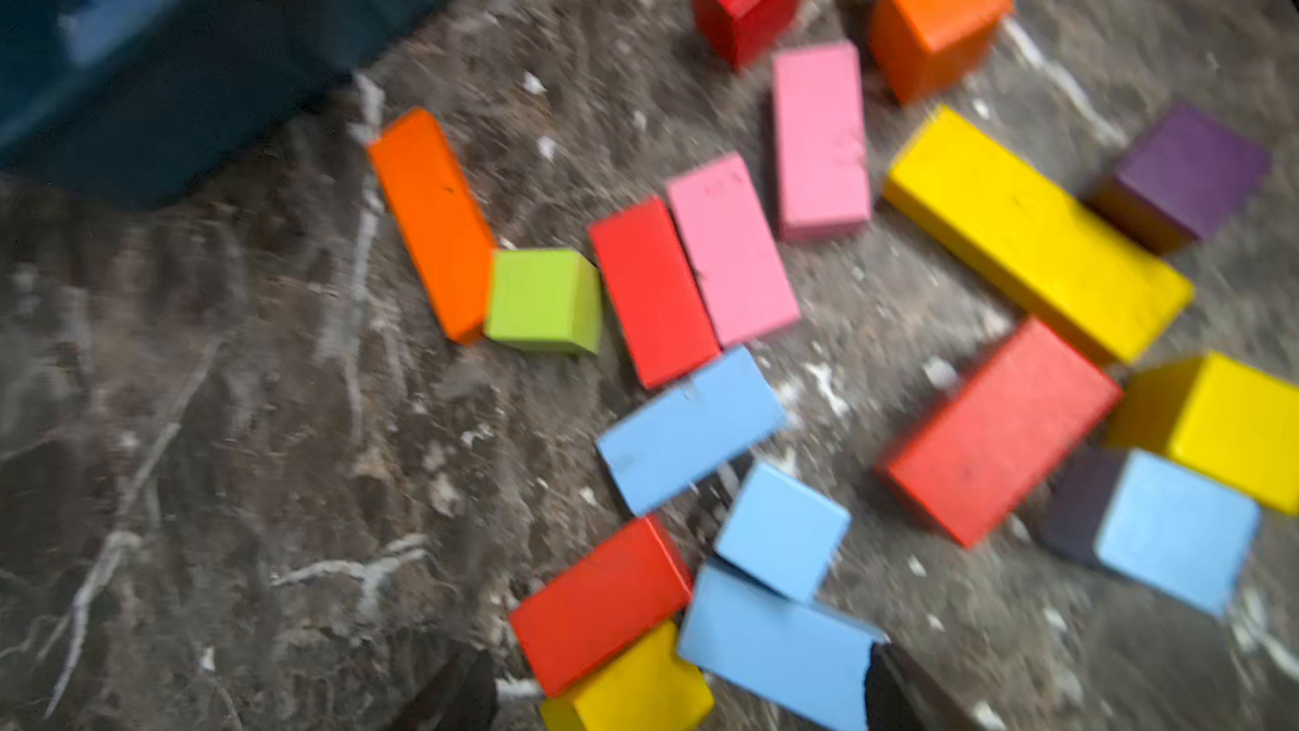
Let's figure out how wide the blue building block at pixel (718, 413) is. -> That'd be about 29 millimeters.
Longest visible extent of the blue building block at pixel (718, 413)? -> I'd put the blue building block at pixel (718, 413) at 60 millimeters.
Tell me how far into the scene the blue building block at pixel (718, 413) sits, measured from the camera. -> The depth is 178 millimeters.
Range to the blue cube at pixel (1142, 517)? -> 138 millimeters from the camera.
